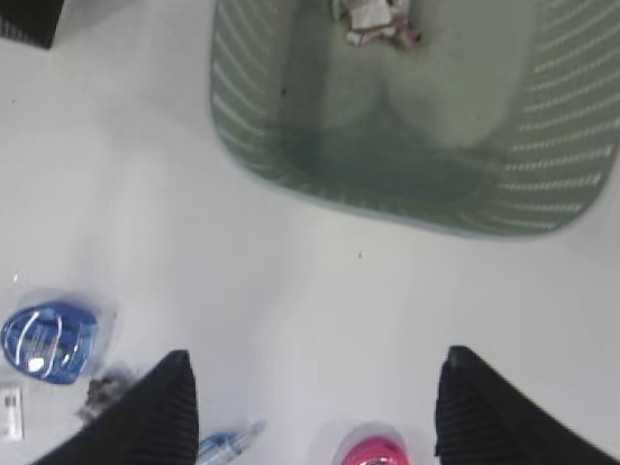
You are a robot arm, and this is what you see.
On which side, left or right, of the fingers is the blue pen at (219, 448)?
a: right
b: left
b

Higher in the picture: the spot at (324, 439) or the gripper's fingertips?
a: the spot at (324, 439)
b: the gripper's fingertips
b

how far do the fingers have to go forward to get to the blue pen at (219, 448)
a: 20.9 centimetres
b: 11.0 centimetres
b

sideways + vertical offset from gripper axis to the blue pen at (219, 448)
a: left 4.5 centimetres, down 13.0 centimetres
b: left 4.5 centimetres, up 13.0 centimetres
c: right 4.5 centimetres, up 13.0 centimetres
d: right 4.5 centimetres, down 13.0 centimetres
a

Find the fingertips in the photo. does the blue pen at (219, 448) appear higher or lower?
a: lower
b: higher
a

